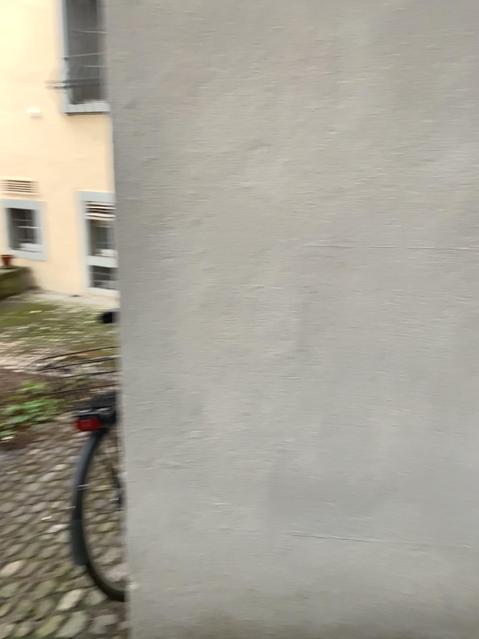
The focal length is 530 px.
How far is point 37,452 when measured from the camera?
131 inches

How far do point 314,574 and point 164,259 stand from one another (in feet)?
3.37

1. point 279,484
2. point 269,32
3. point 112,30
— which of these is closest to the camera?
point 269,32

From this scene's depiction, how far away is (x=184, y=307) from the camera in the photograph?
1.42m

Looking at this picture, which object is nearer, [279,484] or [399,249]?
[399,249]

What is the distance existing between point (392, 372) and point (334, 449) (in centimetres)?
27

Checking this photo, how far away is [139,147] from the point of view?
1320 mm

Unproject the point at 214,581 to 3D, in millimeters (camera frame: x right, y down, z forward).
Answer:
(-74, 831, 1645)

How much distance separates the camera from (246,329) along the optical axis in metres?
1.41

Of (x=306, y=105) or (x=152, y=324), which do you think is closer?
(x=306, y=105)

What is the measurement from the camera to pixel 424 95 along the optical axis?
121 centimetres

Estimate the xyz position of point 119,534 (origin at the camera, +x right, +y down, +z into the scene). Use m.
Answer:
(-0.52, 0.98, 2.35)

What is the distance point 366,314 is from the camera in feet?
4.47

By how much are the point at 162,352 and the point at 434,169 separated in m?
0.83

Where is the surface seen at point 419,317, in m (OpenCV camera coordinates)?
(0.46, 0.01, 1.35)

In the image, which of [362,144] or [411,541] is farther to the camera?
[411,541]

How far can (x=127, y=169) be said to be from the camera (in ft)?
4.44

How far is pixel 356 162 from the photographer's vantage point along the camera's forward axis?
1264 mm

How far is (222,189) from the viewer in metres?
1.32

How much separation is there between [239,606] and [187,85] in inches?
59.4

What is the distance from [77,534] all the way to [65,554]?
188 millimetres

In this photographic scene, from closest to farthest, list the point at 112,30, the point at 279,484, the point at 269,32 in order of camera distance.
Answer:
the point at 269,32, the point at 112,30, the point at 279,484

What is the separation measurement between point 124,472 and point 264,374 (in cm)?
60
